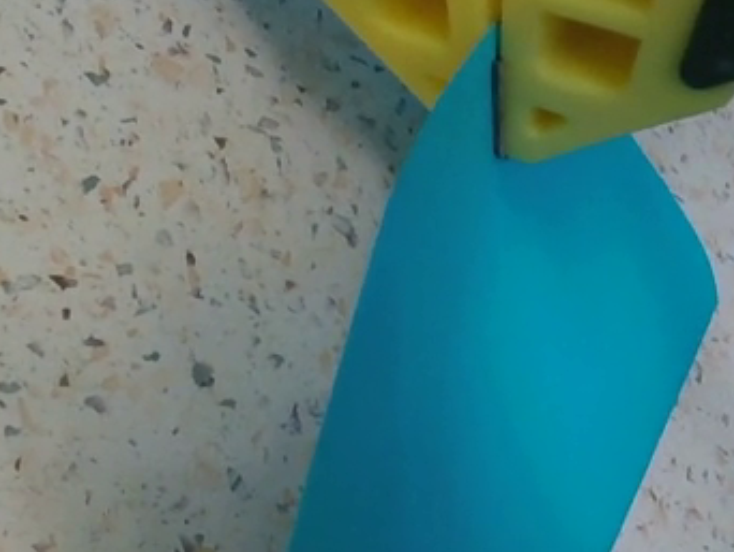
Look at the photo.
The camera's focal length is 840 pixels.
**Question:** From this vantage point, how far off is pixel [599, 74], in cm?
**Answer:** approx. 9.8 cm

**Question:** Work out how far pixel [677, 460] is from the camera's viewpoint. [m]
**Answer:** approx. 0.167 m

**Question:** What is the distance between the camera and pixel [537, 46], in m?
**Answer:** approx. 0.098 m

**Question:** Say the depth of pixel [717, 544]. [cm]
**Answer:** approx. 16.6 cm

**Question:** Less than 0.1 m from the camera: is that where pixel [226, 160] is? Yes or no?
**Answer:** no

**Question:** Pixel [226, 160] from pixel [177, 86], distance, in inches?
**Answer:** approx. 0.5 in

